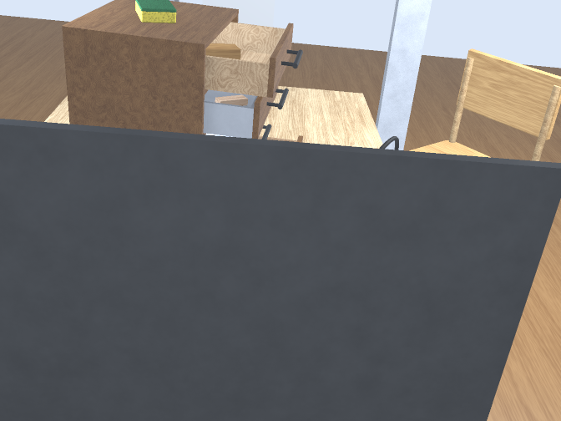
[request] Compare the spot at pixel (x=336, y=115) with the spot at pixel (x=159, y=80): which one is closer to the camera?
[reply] the spot at pixel (x=159, y=80)
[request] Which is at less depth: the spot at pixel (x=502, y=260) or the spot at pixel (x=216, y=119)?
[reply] the spot at pixel (x=502, y=260)
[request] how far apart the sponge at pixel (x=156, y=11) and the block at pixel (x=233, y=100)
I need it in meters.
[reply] 0.25 meters
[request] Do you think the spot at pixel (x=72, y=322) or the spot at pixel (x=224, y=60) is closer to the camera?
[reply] the spot at pixel (x=72, y=322)
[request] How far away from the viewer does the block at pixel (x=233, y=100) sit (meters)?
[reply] 1.43 meters
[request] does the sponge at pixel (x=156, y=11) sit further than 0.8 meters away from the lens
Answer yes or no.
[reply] yes
